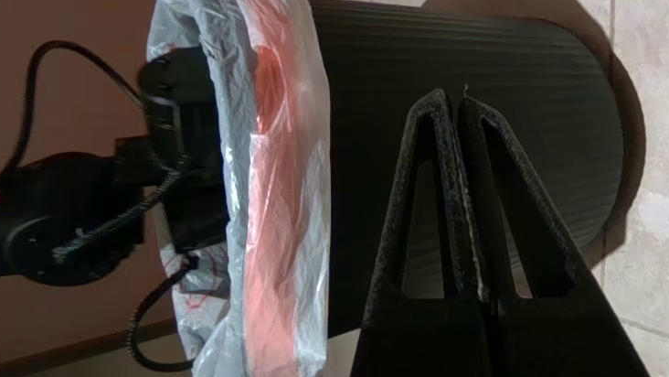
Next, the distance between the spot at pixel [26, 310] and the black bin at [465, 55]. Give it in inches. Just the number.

29.4

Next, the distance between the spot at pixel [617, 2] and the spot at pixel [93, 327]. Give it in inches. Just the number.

31.6

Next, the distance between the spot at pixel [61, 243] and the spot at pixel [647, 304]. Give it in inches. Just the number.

15.5

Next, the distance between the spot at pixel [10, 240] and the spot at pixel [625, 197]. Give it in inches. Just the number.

15.9

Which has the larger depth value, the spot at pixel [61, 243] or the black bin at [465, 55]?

spot at pixel [61, 243]

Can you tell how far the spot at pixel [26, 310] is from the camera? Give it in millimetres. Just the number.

849

